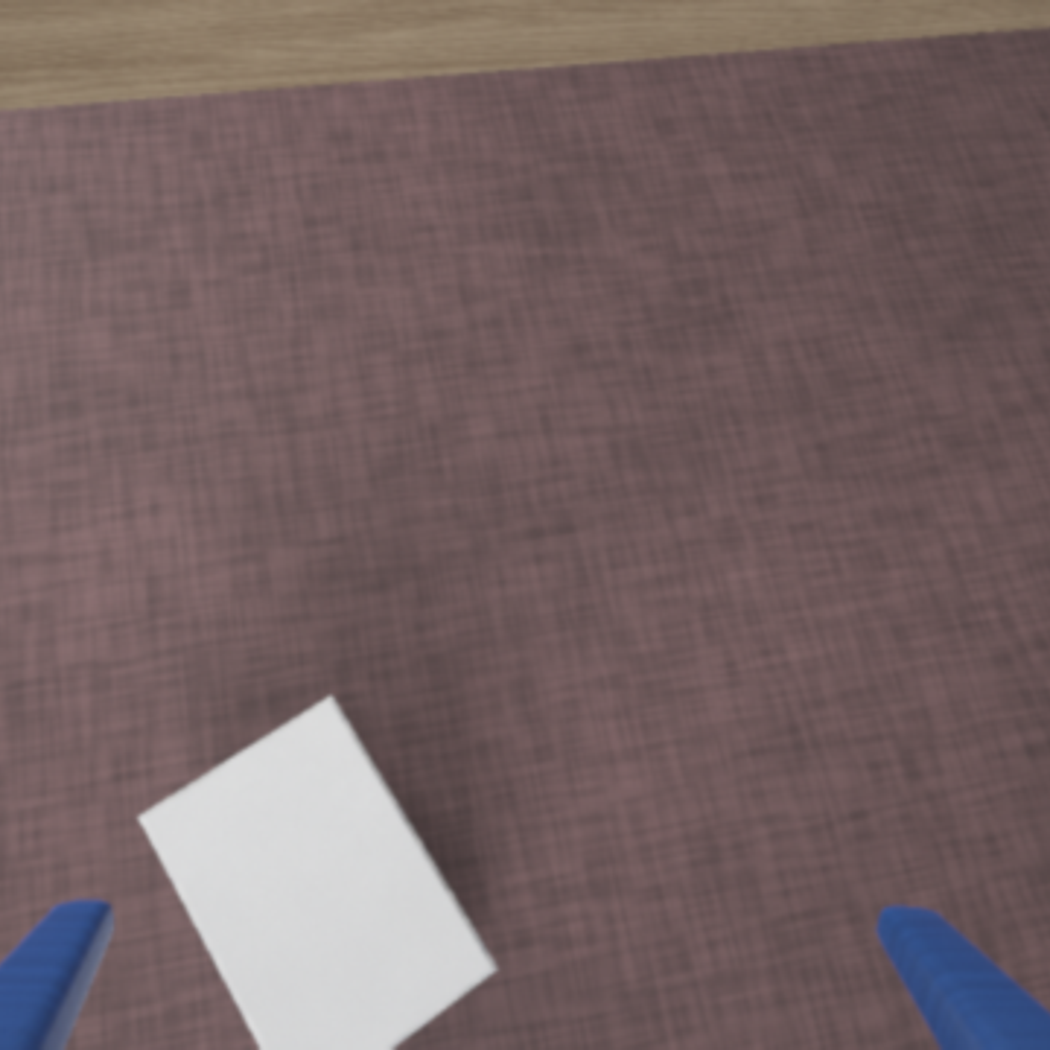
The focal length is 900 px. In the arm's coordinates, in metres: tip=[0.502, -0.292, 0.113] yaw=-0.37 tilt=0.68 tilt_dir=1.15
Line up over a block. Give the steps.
Block: at (316, 893)
Spot straight below the gripper: (447, 884)
Gap right in the picture ~ -0.026 m
Gap up in the picture ~ 0.001 m
Picture right, in the arm's axes = (cos(yaw), sin(yaw)) = (cos(-0.37), sin(-0.37)) = (0.932, -0.362)
Picture up, in the arm's axes = (-sin(yaw), cos(yaw)) = (0.362, 0.932)
Move = gap right * picture right + gap up * picture up = -0.026 * (0.932, -0.362) + 0.001 * (0.362, 0.932) = (-0.024, 0.010) m
Goal = tip + move = (0.502, -0.292) + (-0.024, 0.010) = (0.478, -0.282) m
Length of the move = sqrt((-0.024)**2 + 0.010**2) = 0.026 m
Lined up before the move (within 0.02 m)? 0.026 >= 0.02, so no
